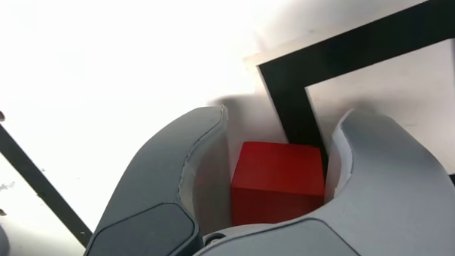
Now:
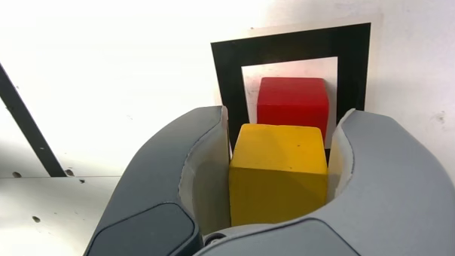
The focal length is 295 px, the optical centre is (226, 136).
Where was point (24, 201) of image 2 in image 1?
out of view
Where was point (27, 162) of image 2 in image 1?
[71, 250]
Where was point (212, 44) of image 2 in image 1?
[259, 66]
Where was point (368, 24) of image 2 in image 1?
out of view
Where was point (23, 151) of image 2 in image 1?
[63, 239]
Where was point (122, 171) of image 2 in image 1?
hidden
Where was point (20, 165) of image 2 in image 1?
[64, 254]
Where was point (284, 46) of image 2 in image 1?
[364, 44]
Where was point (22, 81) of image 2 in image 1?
[47, 163]
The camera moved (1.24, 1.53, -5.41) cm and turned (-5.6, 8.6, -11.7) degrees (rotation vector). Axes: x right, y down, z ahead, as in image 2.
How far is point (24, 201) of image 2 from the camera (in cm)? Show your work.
Same point in image 1: out of view, so can't triangulate
Depth ≈ 32.1 cm
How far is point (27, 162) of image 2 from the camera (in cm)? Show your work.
Same point in image 1: (71, 250)
Lens distortion: small
Corrected for the turn = (71, 250) rotated by (5.6, -8.6, 11.7) degrees = (-4, 187)
Disparity in x = -4 - 27 = -31 px
Pixels from centre = -4 - 226 = -230 px
Depth = (focal length * move right - pixels from centre * move ahead) / disparity = (295 * 1.24 - (-230) * (-5.41)) / (-31) = (365.8 - 1244.3) / (-31) = -878.5 / (-31) = 28.3 cm
